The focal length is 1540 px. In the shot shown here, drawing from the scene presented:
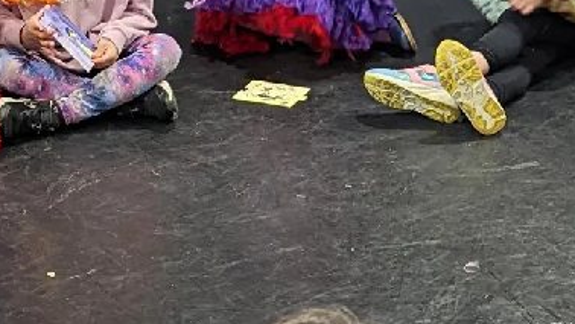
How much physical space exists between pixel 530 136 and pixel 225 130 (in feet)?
2.40

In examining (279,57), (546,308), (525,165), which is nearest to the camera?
(546,308)

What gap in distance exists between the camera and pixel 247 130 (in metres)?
3.73

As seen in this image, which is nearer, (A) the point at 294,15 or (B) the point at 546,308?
(B) the point at 546,308

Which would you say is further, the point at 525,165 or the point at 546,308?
the point at 525,165

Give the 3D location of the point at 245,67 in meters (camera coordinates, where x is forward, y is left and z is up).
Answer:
(4.13, 0.11, 0.25)

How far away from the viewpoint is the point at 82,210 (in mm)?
3331

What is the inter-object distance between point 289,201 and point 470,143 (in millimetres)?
538

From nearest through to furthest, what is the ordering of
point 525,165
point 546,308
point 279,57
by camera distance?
point 546,308, point 525,165, point 279,57

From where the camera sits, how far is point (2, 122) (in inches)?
143

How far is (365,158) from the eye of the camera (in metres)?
3.57

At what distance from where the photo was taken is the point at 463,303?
2.95 meters

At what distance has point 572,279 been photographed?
3.03 meters

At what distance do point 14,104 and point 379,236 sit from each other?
997mm

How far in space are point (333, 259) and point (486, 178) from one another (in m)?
0.52

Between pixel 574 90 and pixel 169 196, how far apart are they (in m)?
1.18

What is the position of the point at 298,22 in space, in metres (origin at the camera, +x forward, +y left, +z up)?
(4.08, -0.03, 0.37)

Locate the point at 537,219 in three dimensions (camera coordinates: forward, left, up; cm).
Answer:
(327, -53, -12)

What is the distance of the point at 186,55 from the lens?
4217mm

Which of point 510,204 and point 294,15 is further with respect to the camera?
point 294,15

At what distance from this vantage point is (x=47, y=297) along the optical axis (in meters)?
2.98

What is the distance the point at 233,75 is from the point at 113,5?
1.33 ft

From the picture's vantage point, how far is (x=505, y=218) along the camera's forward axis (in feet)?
10.8
